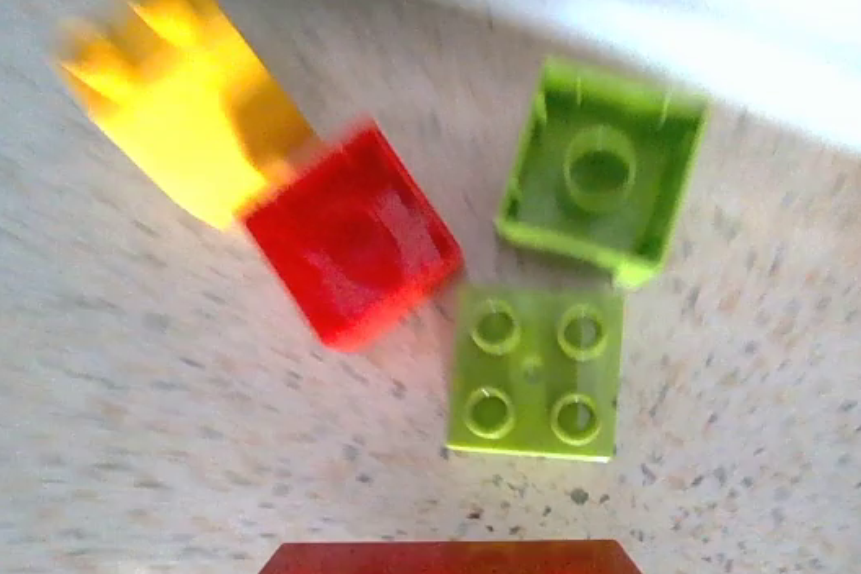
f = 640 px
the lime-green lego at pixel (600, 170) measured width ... 1.2 in
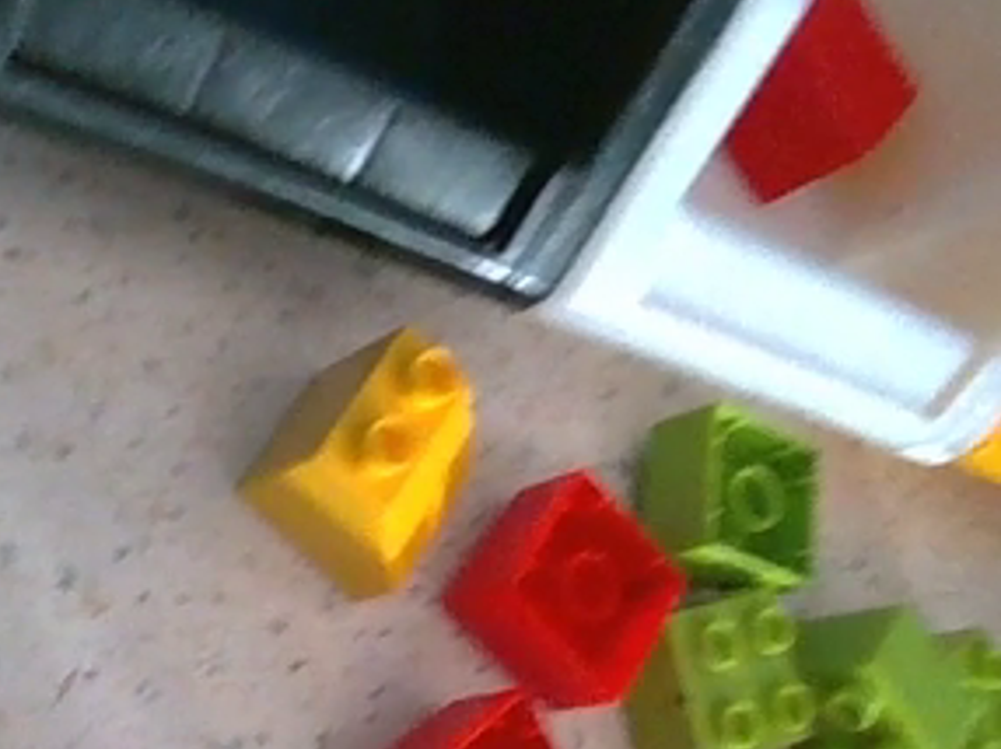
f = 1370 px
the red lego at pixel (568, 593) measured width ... 1.5 in
